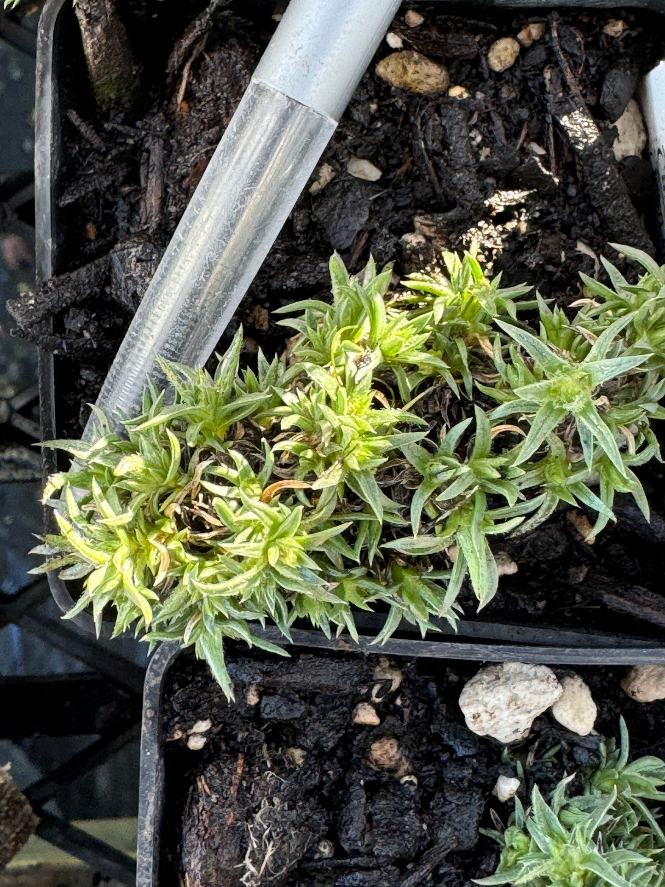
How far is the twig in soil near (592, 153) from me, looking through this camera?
about 13.0cm
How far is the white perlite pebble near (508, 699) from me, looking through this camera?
about 12.9cm
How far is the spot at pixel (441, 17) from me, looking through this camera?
about 13.1cm
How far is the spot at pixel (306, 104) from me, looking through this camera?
about 11.8cm
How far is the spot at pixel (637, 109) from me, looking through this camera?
about 13.5cm
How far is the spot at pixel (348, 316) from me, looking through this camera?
about 11.3cm
